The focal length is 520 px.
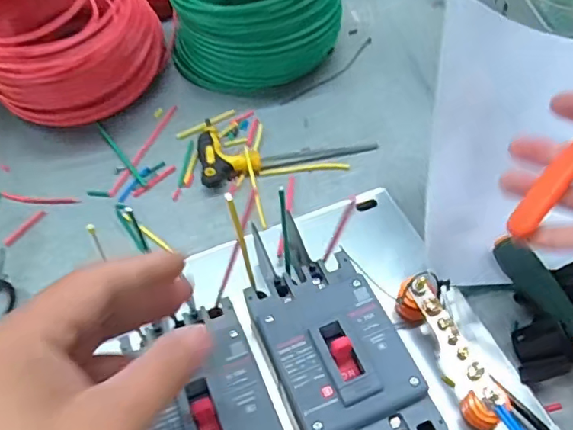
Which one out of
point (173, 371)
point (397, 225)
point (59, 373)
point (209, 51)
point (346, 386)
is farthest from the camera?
point (209, 51)

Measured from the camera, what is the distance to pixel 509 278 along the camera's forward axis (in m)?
0.395

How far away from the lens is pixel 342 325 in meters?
0.311

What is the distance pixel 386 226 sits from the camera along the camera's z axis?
446 millimetres

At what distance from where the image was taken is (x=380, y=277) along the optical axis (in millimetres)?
429

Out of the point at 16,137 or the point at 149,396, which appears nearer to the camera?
the point at 149,396

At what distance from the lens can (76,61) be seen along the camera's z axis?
18.93 inches

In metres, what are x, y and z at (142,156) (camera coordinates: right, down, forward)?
(-0.146, -0.059, 0.518)

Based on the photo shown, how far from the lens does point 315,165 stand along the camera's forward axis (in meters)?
0.497

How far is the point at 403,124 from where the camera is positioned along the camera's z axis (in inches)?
20.40

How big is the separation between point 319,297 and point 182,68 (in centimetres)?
36.5

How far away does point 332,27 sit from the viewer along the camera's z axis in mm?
571

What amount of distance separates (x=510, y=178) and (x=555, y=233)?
0.157ft

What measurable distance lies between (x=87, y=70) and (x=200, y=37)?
123 mm

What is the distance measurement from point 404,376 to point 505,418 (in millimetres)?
73

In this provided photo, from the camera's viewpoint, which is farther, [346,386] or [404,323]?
[404,323]

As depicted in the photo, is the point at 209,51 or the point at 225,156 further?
the point at 209,51

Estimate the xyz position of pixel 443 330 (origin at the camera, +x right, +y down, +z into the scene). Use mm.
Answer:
(106, 78, 350)

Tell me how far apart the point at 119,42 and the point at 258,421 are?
0.386 meters

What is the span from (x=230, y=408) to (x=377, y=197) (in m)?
0.240

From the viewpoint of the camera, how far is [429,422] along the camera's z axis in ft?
0.949

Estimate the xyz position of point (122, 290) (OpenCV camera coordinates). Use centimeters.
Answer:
(-7.5, 3.5, 23.4)

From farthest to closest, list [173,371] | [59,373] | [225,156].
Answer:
[225,156] → [173,371] → [59,373]
